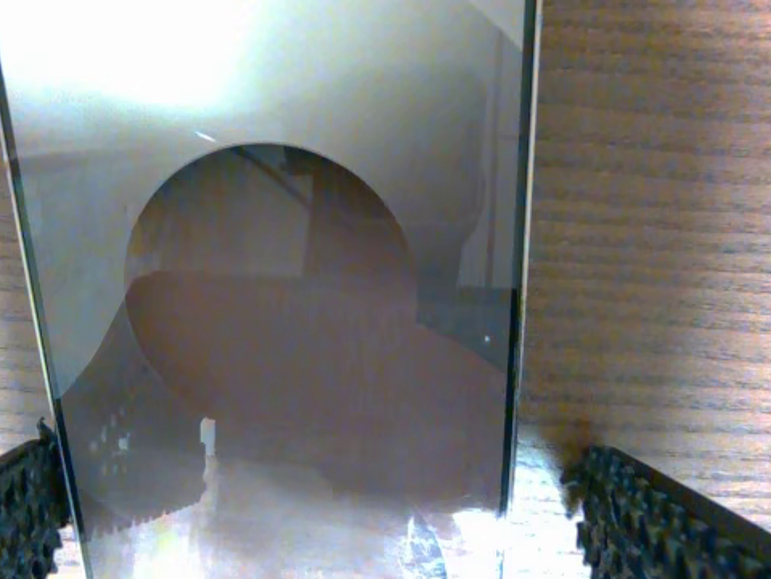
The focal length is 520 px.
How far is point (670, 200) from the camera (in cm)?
8.4
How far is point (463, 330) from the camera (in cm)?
8.2
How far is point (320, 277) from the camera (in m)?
0.08
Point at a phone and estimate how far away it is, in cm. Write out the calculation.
Location: (270, 147)
Edge pixels: (29, 288), (524, 288)
Span in the image = 524 − 29 = 495 px
Real span ≈ 7.8 cm
Distance = focal length × real span ÷ span in the image = 520 × 7.8 ÷ 495 = 8.2 cm
